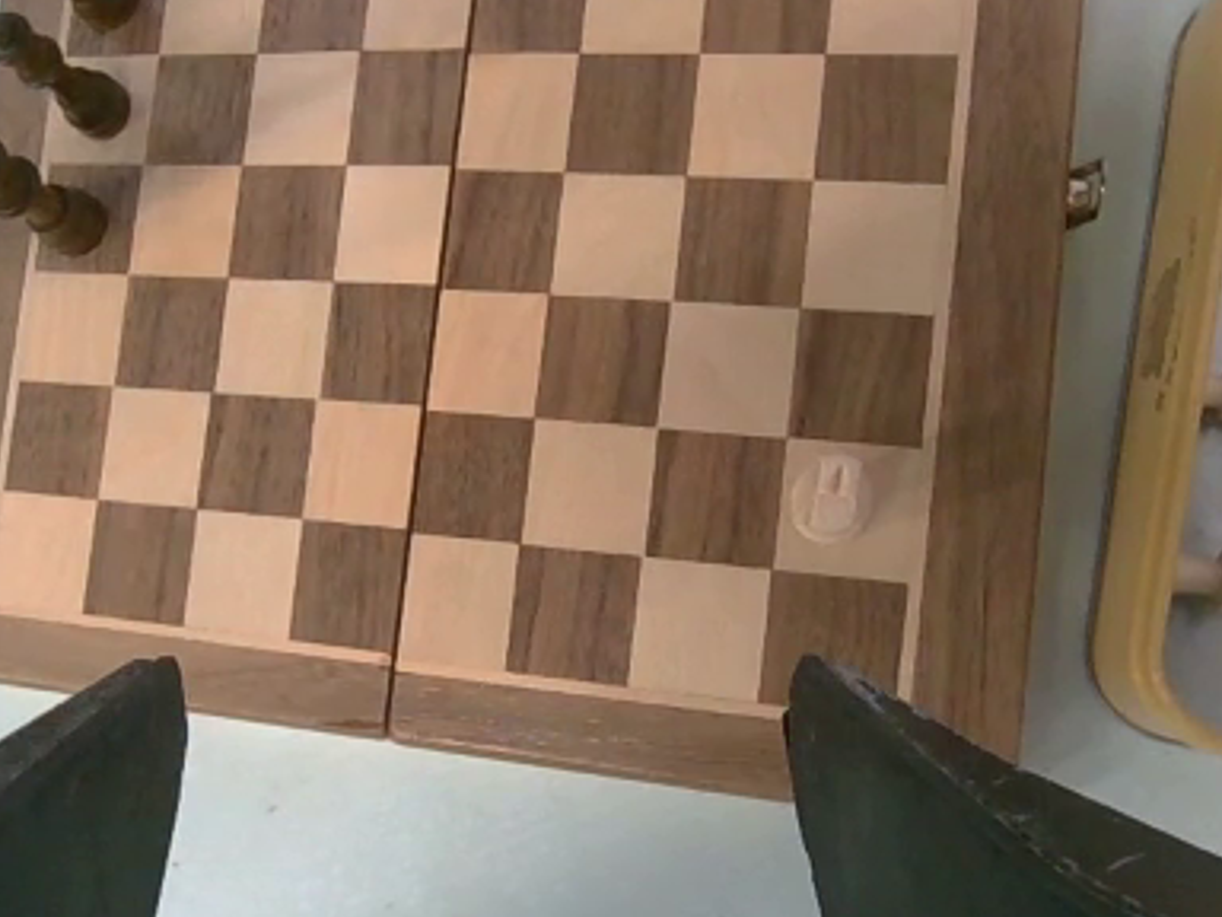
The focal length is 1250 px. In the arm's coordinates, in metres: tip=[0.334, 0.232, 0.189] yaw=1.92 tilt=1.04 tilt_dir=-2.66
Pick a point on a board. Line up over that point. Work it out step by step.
Board: at (545, 186)
Going straight down, the gripper lands at: (628, 698)
Error right in the picture: about -0.017 m
Error up in the picture: about 0.123 m
Picture right, in the arm's axes = (cos(yaw), sin(yaw)) = (cos(1.92), sin(1.92)) = (-0.342, 0.940)
Picture up, in the arm's axes = (-sin(yaw), cos(yaw)) = (-0.940, -0.342)
Move = error right * picture right + error up * picture up = -0.017 * (-0.342, 0.940) + 0.123 * (-0.940, -0.342) = (-0.110, -0.058) m
Target = tip + move = (0.334, 0.232) + (-0.110, -0.058) = (0.224, 0.174) m
Distance to move = sqrt((-0.110)^2 + (-0.058)^2) = 0.124 m
Lined up before the move (within 0.02 m)? 0.124 >= 0.02, so no
